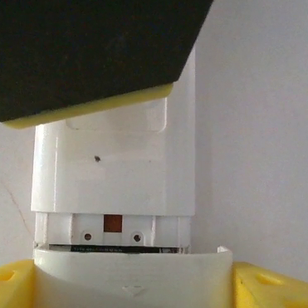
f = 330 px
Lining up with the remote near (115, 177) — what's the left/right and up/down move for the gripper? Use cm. 0.6cm to the left, then 2.3cm up
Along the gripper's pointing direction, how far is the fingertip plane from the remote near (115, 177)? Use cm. about 1.8cm
